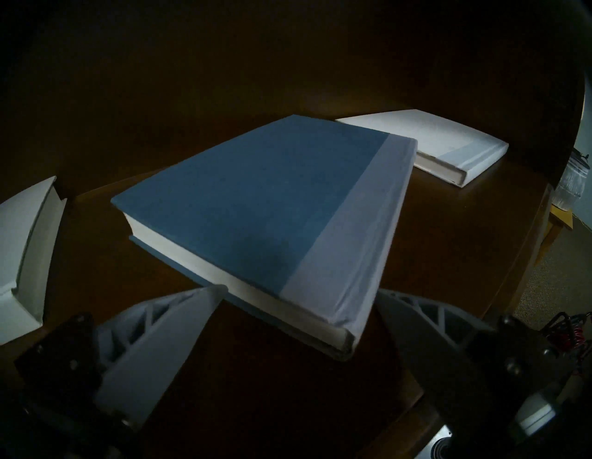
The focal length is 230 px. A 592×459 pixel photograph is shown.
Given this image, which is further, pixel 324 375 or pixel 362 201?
pixel 362 201

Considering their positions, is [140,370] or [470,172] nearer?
[140,370]

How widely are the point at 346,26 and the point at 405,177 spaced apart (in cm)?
25.5

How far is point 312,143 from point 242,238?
124 mm

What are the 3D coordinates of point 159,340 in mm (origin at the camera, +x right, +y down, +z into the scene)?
(-44, 35, 66)

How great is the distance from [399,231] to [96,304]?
0.662ft

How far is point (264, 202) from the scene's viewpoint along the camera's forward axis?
0.122 m

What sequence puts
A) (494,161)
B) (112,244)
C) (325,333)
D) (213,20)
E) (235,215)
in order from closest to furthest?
1. (325,333)
2. (235,215)
3. (112,244)
4. (213,20)
5. (494,161)

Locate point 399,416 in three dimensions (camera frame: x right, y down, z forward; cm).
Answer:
(4.2, 7.6, 7.8)

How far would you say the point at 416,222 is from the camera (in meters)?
0.172

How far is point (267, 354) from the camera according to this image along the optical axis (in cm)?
9.7

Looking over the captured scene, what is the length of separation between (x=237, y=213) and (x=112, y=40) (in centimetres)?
20.4

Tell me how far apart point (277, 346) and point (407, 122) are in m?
0.369

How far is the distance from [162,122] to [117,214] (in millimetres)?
106

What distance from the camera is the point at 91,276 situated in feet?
0.402

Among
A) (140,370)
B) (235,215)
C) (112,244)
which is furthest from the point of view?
(112,244)

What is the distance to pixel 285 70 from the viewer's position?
0.250 meters

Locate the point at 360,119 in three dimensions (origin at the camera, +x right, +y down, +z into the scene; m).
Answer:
(0.099, -0.169, 0.329)

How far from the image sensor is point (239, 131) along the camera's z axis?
0.262 metres

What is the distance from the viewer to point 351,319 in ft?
0.247

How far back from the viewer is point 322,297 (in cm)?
8.0

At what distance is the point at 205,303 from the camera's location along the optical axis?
0.094m
